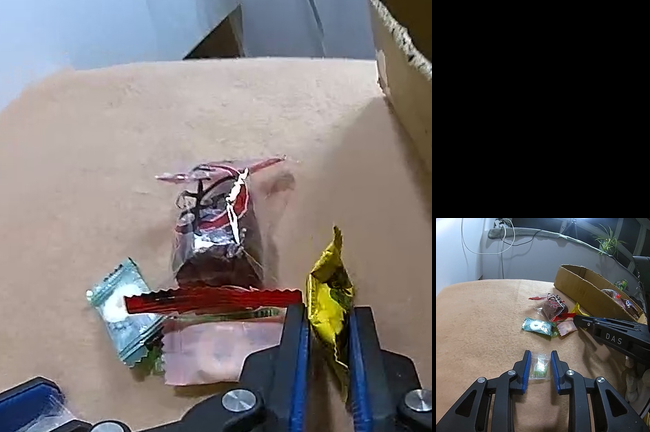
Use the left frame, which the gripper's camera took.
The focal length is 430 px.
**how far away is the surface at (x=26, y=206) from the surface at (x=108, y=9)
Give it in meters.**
0.328 m

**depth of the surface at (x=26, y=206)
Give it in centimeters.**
23.9 cm

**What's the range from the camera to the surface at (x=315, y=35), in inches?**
25.6 in

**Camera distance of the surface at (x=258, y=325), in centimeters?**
12.9 cm

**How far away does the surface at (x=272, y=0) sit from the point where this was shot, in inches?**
25.1 in

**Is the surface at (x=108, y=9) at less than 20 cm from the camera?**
No

